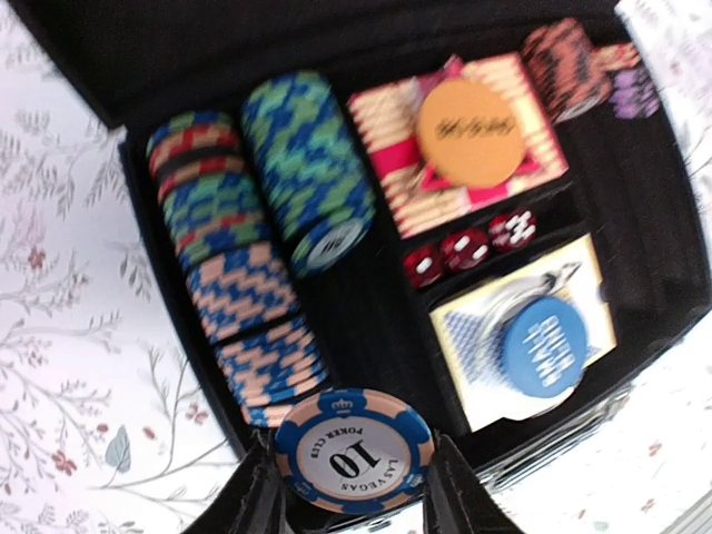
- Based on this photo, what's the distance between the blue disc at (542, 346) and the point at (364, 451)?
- about 4.0 inches
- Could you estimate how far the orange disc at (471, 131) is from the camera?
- about 5.7 inches
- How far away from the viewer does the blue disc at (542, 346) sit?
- about 5.9 inches
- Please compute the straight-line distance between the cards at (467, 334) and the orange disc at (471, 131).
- about 3.4 inches
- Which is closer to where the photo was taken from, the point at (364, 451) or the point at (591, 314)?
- the point at (364, 451)
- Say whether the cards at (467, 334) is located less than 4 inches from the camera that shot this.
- no
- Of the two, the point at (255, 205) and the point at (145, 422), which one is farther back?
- the point at (145, 422)
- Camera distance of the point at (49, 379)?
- about 6.5 inches
